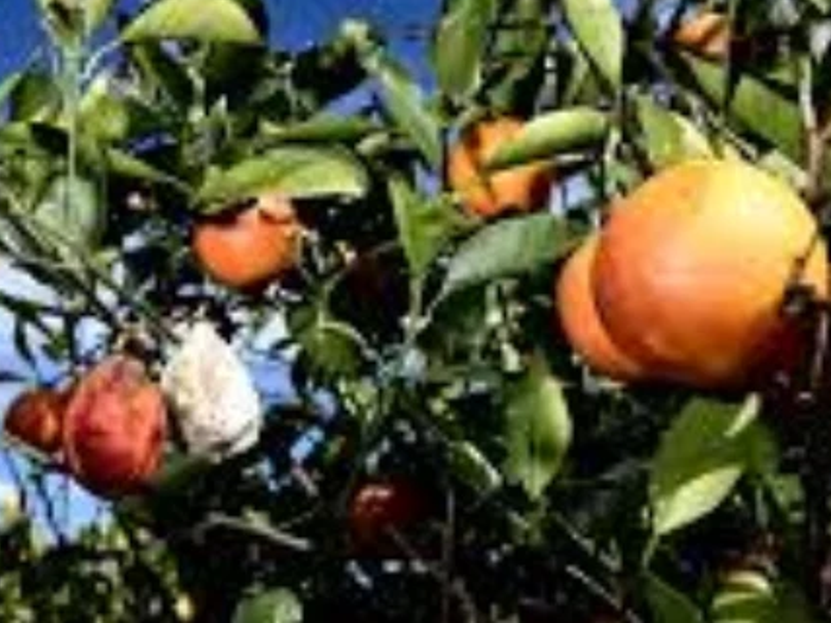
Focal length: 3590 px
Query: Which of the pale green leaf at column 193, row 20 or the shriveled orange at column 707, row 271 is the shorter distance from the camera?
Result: the shriveled orange
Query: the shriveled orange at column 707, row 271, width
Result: approximately 7 centimeters
